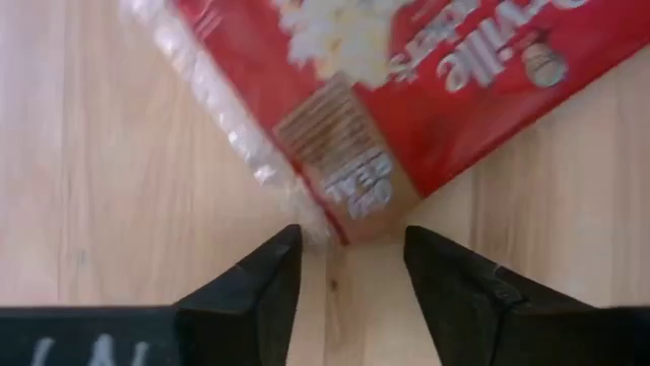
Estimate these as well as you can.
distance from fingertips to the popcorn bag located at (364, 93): 0.048 meters
